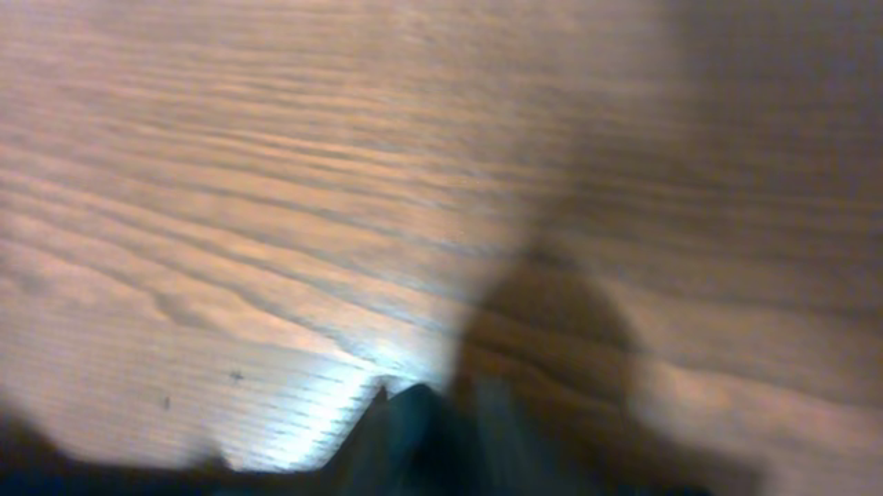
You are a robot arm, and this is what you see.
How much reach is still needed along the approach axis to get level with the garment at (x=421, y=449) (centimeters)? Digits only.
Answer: 5.7
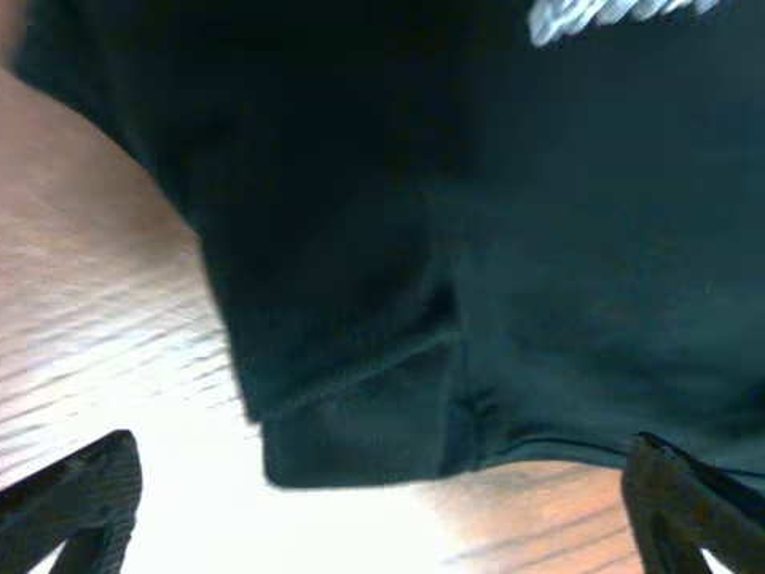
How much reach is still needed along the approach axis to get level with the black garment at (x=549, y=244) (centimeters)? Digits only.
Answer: 8.8
